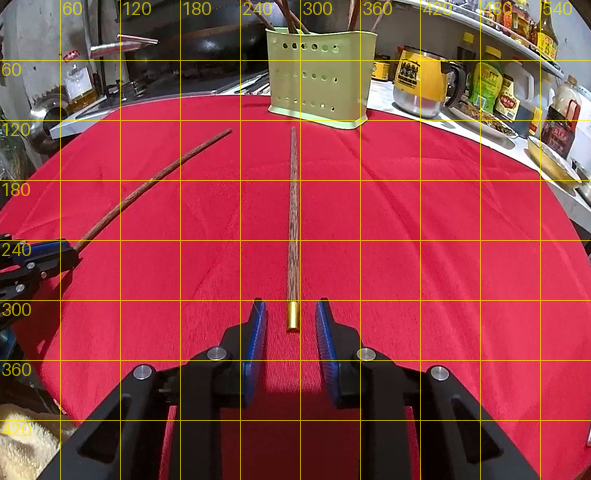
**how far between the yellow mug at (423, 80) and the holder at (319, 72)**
21.4 cm or so.

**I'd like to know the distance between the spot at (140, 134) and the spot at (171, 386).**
It comes to 38.8 cm.

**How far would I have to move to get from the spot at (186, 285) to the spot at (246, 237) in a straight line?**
Approximately 5.3 cm.

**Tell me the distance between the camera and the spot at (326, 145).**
Depth: 26.2 cm.

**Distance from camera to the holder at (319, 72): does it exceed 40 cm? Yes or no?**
no

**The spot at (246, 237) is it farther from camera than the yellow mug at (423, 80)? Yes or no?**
no

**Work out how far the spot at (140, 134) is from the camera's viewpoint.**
Roughly 31.1 cm.

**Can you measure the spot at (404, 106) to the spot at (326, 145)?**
Just about 25.5 cm.

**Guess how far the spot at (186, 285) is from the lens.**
Estimated at 14.1 cm.

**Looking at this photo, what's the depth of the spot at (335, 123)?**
The spot at (335, 123) sits about 29.7 cm away.

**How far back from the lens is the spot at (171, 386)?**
Roughly 6.3 cm.

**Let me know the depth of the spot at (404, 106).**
That's 38.5 cm.

